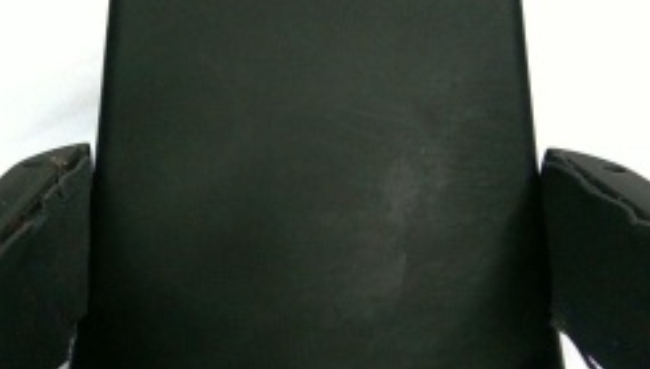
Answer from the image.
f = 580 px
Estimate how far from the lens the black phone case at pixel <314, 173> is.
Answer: Around 96 millimetres.
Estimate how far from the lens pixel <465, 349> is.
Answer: Around 91 millimetres.
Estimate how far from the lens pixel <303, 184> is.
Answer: Around 96 millimetres.
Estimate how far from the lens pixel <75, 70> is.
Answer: Around 222 millimetres.
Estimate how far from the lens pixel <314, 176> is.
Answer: Around 96 millimetres.
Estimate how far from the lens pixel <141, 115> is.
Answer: Around 100 millimetres.
